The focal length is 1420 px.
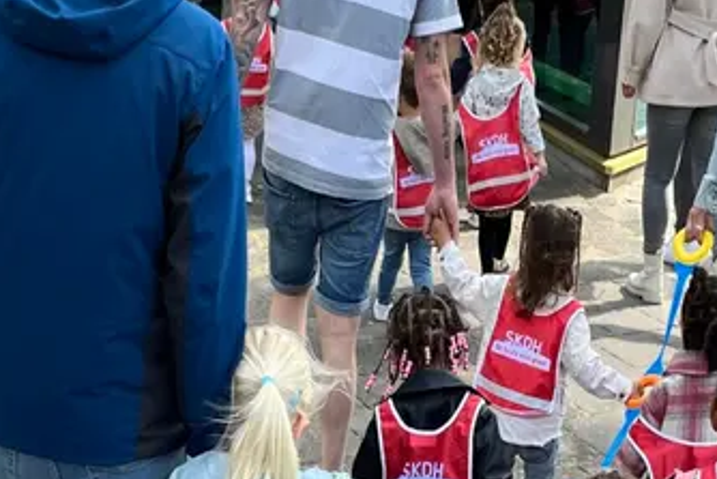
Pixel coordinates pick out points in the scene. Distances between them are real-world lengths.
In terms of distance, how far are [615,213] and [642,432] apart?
13.2ft

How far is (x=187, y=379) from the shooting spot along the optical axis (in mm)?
2373

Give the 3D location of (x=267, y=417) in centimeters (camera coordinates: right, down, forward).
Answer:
(-14, 29, 230)

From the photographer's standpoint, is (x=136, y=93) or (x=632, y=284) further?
(x=632, y=284)

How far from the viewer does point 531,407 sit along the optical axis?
3.78m

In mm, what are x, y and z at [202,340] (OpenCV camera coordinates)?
(-251, 164, 2336)

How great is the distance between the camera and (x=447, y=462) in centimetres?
308

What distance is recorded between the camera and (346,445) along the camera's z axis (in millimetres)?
4597

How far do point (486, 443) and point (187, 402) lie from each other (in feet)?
2.99

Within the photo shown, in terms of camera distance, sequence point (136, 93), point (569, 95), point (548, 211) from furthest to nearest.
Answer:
point (569, 95) > point (548, 211) > point (136, 93)

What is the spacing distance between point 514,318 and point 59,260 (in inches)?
68.2

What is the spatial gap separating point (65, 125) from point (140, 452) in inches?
22.0

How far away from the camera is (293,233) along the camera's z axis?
4032mm

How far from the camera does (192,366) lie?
7.73 ft

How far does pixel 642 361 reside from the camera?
5532 millimetres

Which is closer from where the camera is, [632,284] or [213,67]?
[213,67]

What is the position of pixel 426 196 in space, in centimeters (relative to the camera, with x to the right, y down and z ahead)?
(26, -17, 550)

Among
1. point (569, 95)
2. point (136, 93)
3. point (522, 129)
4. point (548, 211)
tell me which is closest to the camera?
point (136, 93)

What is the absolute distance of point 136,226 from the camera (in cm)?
230

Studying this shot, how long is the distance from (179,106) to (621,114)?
6030 mm

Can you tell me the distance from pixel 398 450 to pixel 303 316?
45.3 inches

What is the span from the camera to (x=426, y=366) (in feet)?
10.6

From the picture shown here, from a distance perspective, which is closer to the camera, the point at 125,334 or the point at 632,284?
the point at 125,334
